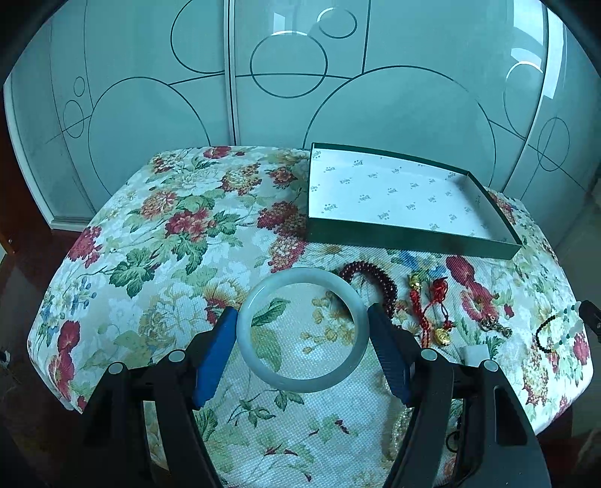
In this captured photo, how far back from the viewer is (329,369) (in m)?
0.166

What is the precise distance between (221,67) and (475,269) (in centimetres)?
56.6

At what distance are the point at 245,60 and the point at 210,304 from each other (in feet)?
1.455

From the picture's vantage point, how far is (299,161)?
0.389 meters

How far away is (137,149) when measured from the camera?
0.475m

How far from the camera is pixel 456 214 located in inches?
12.39

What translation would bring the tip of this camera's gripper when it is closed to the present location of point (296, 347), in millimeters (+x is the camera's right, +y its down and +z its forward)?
(-5, 45, 47)

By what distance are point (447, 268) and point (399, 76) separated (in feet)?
1.211

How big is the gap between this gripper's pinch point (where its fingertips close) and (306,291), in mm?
84

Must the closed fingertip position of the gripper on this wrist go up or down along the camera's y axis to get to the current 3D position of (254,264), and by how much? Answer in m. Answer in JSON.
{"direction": "up", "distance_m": 0.021}

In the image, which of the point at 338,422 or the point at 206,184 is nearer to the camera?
the point at 338,422

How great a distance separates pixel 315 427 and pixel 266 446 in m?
0.040

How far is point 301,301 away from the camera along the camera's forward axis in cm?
20.8

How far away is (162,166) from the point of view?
0.383m

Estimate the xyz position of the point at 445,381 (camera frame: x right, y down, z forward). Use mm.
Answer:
(44, 40, 53)

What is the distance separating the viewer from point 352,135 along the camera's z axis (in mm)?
436

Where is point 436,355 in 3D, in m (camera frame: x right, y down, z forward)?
(0.047, 0.037, 0.066)

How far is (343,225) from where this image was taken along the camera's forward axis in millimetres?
232

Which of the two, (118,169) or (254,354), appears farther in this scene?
(118,169)

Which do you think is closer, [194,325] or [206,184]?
[194,325]

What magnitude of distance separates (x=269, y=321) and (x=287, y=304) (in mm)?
23

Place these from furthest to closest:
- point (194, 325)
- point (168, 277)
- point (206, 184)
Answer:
point (206, 184) → point (168, 277) → point (194, 325)

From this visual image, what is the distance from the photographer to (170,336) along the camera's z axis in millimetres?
173

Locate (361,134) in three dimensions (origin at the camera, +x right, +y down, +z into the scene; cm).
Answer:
(12.3, -24.5, 43.1)

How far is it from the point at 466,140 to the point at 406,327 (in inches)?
18.59

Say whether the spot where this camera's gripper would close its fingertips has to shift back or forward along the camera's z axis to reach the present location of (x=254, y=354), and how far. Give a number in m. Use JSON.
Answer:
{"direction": "back", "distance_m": 0.020}

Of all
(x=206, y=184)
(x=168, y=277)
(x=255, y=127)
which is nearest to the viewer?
(x=168, y=277)
